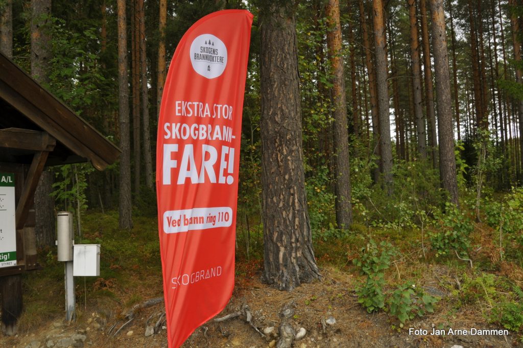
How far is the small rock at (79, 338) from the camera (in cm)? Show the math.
Endpoints: (71, 337), (86, 338)
Physical size ~ 21.8 cm
Size in pixels = sqrt((86 - 71)**2 + (338 - 337)**2) = 15 px
Focal length ~ 380 px
Depth = focal length * physical size / size in pixels = 380 * 21.8 / 15 = 552.3 cm
